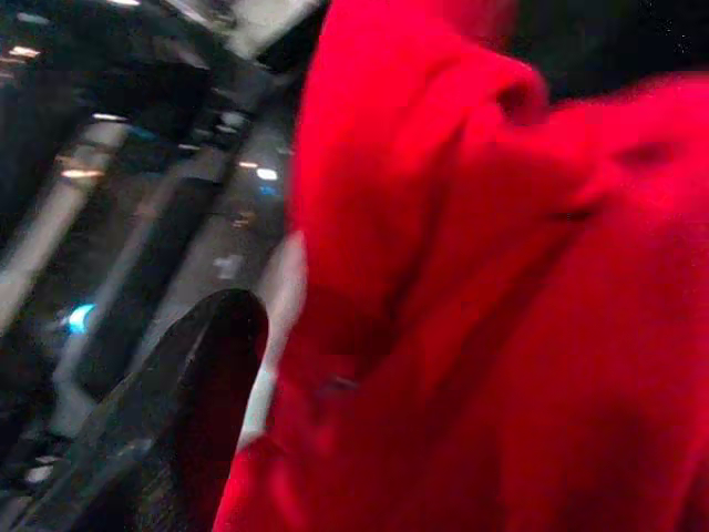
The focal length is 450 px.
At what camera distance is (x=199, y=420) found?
66mm

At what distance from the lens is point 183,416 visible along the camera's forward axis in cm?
6.4

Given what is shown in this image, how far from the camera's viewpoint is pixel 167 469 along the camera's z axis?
6.0 centimetres

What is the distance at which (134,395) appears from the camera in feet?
0.205

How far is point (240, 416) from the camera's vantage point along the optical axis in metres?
0.077

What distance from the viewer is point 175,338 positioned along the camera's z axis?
7.7 centimetres

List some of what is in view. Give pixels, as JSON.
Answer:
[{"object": "red garment", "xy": [499, 288]}]

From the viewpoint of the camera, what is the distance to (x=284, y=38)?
39.6cm

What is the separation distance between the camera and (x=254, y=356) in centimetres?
8.8
